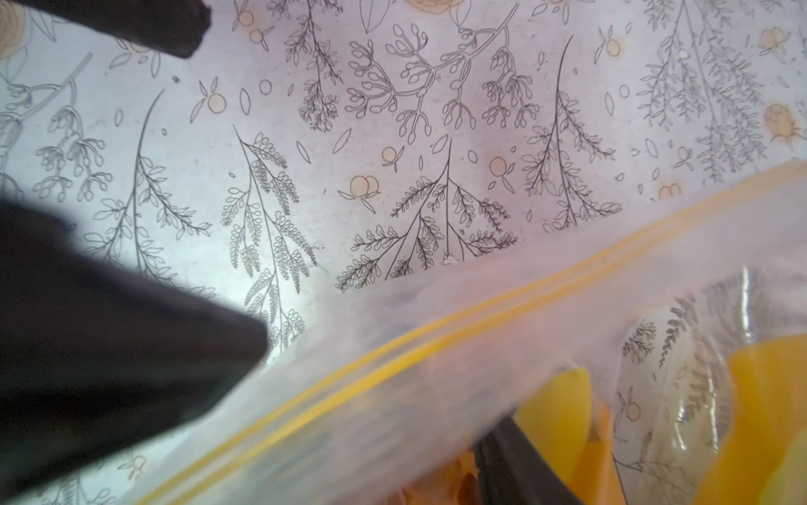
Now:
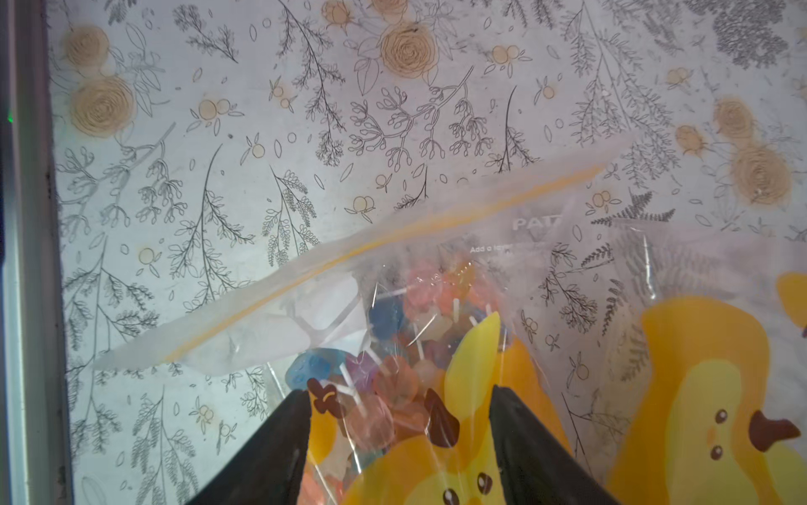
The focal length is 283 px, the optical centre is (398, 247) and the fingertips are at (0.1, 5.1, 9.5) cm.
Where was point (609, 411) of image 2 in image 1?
[660, 459]
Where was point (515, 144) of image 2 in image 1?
[568, 115]
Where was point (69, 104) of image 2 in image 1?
out of view
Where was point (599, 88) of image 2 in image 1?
[676, 46]
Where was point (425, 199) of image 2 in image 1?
[448, 183]
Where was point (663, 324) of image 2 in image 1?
[762, 369]
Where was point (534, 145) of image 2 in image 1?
[590, 118]
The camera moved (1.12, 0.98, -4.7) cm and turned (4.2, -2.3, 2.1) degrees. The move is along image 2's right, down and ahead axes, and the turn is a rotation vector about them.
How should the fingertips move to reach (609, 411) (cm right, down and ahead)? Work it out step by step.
In image 1: (660, 459)
Lens distortion: small
Corrected for the turn = (660, 459) rotated by (-4.2, 2.3, -2.1) degrees = (708, 492)
Shift in x = 708 − 609 = 99 px
Pixels from centre = 708 − 398 = 310 px
Depth = (focal length × move right − pixels from centre × move ahead) ÷ shift = (283 × 1.12 − 310 × (-4.7)) ÷ 99 = (316.96 − (-1457)) ÷ 99 = 1773.96 ÷ 99 = 17.9 cm
Right of the camera ≈ 13.3 cm
Down from the camera ≈ 9.7 cm
Offset = (right, down, depth) − fingertips = (13.3, 9.7, 17.9) − (0.1, 5.1, 9.5) = (13.2, 4.6, 8.4) cm
Between the fingers? no
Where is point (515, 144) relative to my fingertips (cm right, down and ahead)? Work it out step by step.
In image 1: (568, 115)
Lens distortion: small
Corrected for the turn = (568, 115) rotated by (-4.2, 2.3, -2.1) degrees = (573, 130)
Shift in x = 573 − 515 = 58 px
Pixels from centre = 573 − 398 = 175 px
Depth = (focal length × move right − pixels from centre × move ahead) ÷ shift = (283 × 1.12 − 175 × (-4.7)) ÷ 58 = (316.96 − (-822.5)) ÷ 58 = 1139.46 ÷ 58 = 19.6 cm
Right of the camera ≈ 8.2 cm
Down from the camera ≈ -6.7 cm
Offset = (right, down, depth) − fingertips = (8.2, -6.7, 19.6) − (0.1, 5.1, 9.5) = (8.1, -11.8, 10.1) cm
Between the fingers? no
